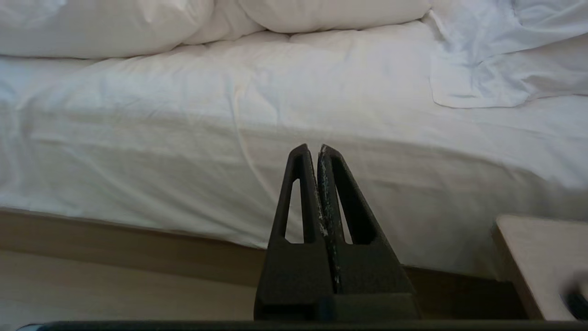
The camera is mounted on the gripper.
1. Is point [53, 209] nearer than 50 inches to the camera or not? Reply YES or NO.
YES.
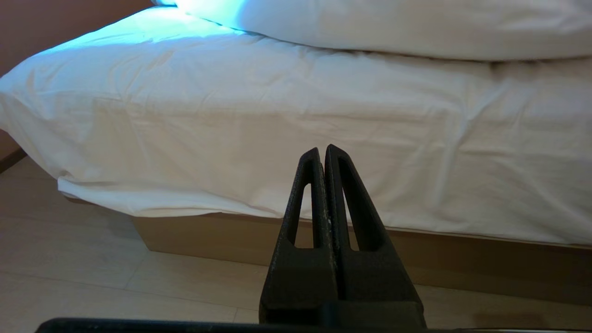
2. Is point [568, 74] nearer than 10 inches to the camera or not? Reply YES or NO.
NO.
